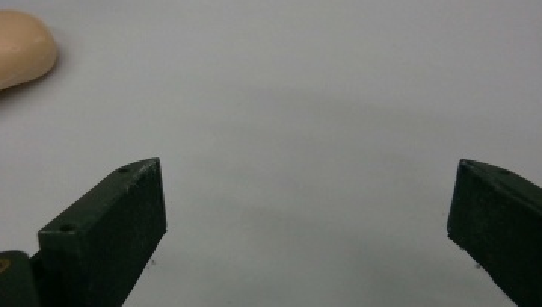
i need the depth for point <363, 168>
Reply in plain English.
That's 14.4 cm.
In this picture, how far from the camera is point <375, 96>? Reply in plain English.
Maybe 16.7 cm.
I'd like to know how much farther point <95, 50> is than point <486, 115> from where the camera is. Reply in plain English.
Point <95, 50> is farther by 3.6 cm.
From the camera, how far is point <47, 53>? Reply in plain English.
It's about 17.4 cm away.
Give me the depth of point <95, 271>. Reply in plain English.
Looks like 6.2 cm.
